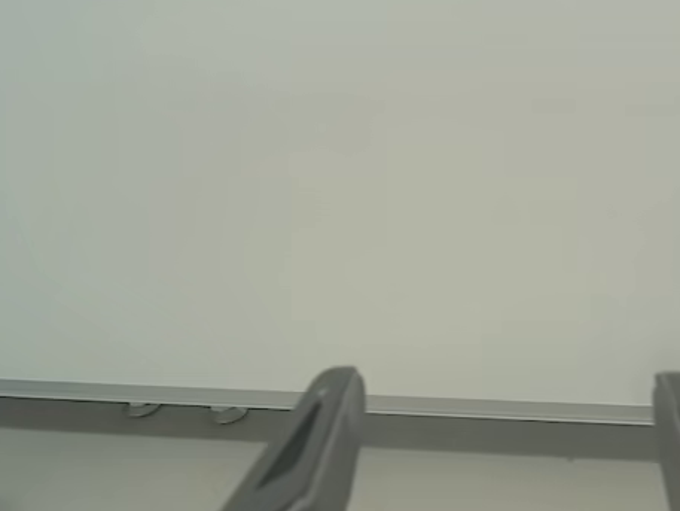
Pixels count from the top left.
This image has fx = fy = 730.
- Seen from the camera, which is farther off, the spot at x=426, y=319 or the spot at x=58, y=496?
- The spot at x=58, y=496.
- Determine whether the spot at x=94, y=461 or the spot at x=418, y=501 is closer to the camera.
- The spot at x=418, y=501.
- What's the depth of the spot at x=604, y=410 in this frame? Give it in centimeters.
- 56.4 centimeters.
